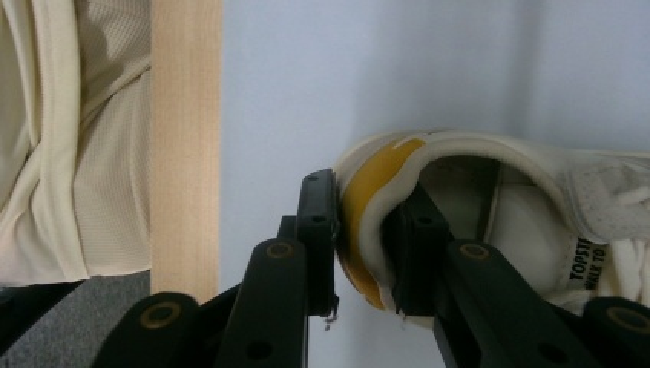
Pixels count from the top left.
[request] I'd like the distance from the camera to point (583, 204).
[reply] 10.1 cm
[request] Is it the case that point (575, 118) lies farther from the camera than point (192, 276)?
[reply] Nope
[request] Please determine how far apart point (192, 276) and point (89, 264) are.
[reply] 12.4 cm
